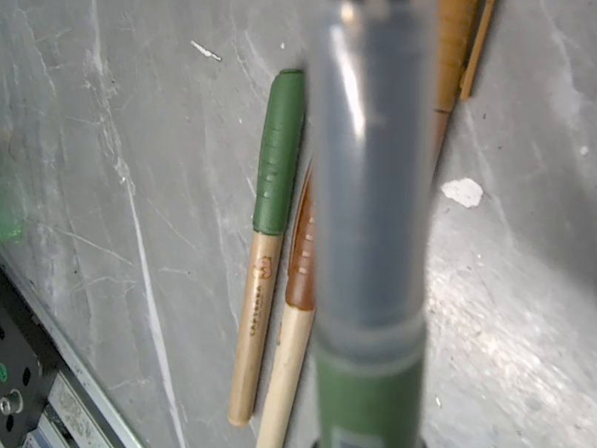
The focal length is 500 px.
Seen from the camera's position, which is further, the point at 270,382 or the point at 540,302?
the point at 270,382

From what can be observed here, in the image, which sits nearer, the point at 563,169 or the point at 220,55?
the point at 563,169

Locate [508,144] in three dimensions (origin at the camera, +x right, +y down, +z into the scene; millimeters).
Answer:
(65, -23, 146)

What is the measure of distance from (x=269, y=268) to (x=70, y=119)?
0.150 metres

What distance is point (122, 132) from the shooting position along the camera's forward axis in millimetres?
255

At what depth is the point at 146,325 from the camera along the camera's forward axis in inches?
10.23

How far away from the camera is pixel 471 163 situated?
0.154 meters

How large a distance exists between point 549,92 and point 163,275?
184 mm

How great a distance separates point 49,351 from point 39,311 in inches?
0.93

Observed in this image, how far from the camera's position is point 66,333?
301 mm

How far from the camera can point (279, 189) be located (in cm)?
18.8

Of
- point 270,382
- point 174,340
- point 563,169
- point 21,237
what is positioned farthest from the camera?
point 21,237

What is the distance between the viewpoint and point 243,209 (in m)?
0.214

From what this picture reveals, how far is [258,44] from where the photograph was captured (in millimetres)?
198

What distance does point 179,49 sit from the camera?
0.738 feet

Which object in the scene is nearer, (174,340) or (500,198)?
(500,198)

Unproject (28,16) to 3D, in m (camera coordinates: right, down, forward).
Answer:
(-0.147, -0.109, 0.290)

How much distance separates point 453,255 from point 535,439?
5.8 cm

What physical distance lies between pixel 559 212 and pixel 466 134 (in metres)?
0.036

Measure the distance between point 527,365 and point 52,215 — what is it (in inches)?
10.07

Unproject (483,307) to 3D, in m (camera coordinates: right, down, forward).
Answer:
(0.061, 0.025, 0.158)

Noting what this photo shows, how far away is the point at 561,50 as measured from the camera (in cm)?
13.3

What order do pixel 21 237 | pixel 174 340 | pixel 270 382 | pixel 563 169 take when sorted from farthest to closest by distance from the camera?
pixel 21 237 → pixel 174 340 → pixel 270 382 → pixel 563 169
